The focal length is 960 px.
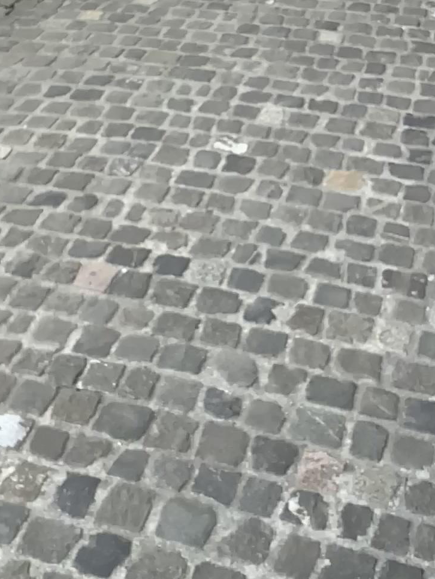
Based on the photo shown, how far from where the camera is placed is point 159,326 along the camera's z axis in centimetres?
227

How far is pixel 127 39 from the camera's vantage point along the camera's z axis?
3.57 meters

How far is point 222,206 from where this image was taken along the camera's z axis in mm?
2679

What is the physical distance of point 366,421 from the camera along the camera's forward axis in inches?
80.4

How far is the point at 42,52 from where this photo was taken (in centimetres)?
351

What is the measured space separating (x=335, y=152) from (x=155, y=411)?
121 cm

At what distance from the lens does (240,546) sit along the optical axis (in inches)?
70.3

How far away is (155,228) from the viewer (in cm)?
259

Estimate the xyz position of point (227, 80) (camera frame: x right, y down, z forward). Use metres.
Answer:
(0.03, -0.73, 3.29)

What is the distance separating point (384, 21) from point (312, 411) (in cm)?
215

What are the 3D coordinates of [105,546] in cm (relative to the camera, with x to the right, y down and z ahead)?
(-20, 46, 178)

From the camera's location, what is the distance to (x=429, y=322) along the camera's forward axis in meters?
2.29

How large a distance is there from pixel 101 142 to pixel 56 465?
4.27 feet

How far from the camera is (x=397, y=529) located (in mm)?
1823

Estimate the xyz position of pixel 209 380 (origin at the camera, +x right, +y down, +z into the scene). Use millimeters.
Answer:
(-18, 198, 2132)
